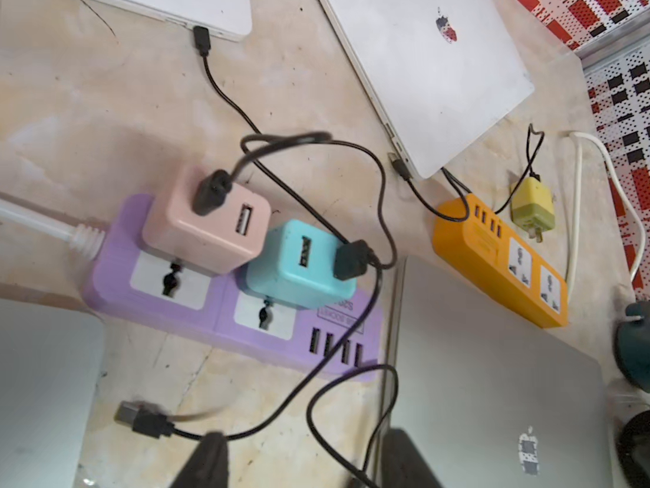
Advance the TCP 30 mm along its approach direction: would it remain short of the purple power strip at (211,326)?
yes
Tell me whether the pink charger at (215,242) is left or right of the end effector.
left
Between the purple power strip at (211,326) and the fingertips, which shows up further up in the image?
the purple power strip at (211,326)
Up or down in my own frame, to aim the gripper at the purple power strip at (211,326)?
down
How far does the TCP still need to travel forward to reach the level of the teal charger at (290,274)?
approx. 7.2 cm
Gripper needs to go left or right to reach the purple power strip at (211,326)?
left
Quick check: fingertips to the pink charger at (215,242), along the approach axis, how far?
approx. 6.7 cm
